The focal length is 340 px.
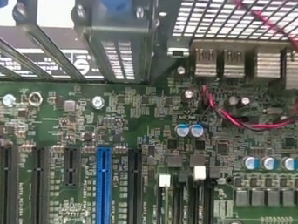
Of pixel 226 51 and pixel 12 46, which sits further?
pixel 226 51

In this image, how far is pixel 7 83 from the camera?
0.23m

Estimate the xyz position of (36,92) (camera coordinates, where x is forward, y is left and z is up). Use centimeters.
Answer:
(23.0, 7.5, 1.2)

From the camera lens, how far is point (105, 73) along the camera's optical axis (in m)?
0.20

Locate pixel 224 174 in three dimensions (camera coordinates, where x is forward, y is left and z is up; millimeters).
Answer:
(227, -51, -42)

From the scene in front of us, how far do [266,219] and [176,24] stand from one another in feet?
0.46

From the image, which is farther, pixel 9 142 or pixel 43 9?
pixel 9 142

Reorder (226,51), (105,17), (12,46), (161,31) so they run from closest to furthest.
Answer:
(105,17) → (12,46) → (161,31) → (226,51)

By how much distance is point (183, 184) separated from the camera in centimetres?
21.2

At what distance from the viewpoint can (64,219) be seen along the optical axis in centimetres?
22.3

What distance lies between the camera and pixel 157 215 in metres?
0.22

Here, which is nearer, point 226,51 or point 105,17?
point 105,17

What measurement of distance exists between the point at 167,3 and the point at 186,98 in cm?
8.6

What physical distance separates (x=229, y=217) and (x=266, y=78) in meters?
0.09

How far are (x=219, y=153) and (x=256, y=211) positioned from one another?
0.05 metres

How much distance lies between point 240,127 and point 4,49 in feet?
0.49

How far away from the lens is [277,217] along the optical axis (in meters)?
0.23

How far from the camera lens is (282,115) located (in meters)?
0.23

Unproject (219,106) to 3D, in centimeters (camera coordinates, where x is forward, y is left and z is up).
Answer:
(23.1, -4.7, 0.3)

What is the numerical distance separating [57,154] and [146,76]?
7.9cm

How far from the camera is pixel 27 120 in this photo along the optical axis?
229 mm

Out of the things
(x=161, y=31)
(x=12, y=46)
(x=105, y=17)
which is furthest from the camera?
(x=161, y=31)

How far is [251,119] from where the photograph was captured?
23.1 cm
